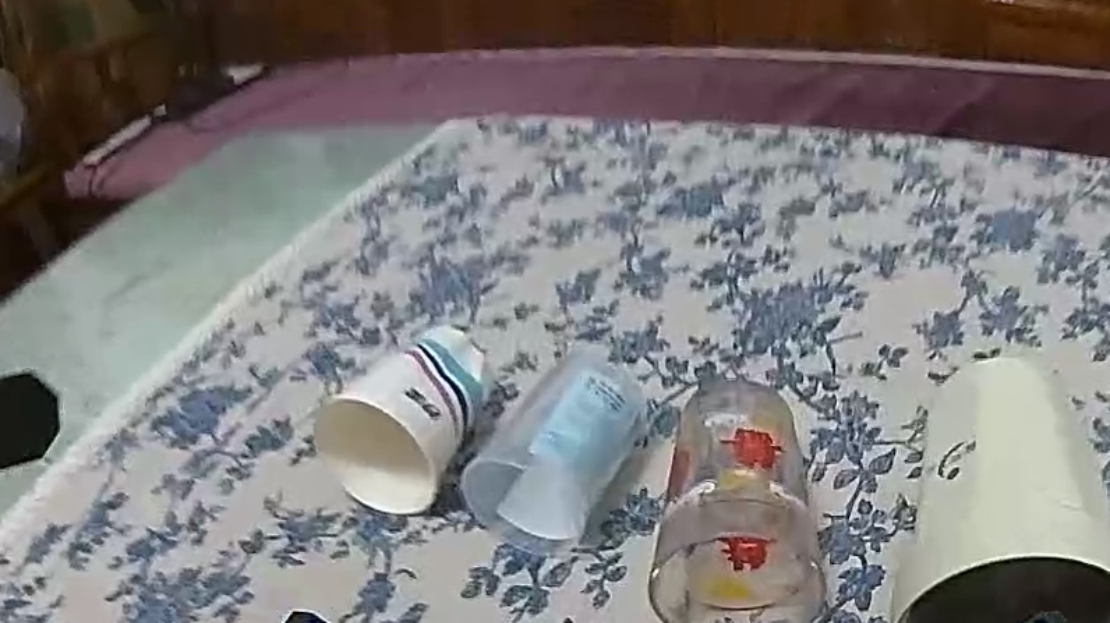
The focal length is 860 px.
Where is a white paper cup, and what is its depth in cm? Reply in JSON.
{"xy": [389, 435], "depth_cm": 38.9}
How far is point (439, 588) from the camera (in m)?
0.373
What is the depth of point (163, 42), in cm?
159.3
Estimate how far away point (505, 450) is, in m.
0.359
